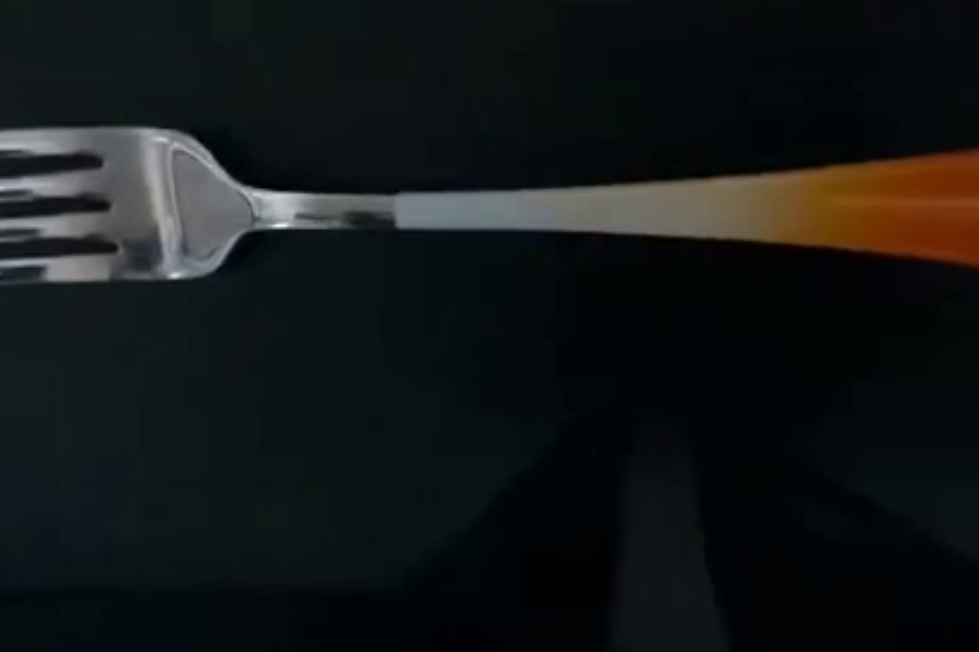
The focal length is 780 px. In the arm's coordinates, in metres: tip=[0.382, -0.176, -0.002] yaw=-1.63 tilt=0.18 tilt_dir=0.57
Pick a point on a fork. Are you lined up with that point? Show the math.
Fork: at (46, 204)
Spot straight below the gripper: (671, 452)
Offset right in the picture ≈ -0.085 m
Offset up in the picture ≈ 0.035 m
Picture right, in the arm's axes = (cos(yaw), sin(yaw)) = (cos(-1.63), sin(-1.63)) = (-0.059, -0.998)
Picture up, in the arm's axes = (-sin(yaw), cos(yaw)) = (0.998, -0.059)
Move = offset right × picture right + offset up × picture up = -0.085 × (-0.059, -0.998) + 0.035 × (0.998, -0.059) = (0.040, 0.083) m
Goal = tip + move = (0.382, -0.176) + (0.040, 0.083) = (0.422, -0.093) m
Length of the move = √(0.040² + 0.083²) = 0.092 m
Lined up (within 0.02 m)? 0.092 ≥ 0.02, so no
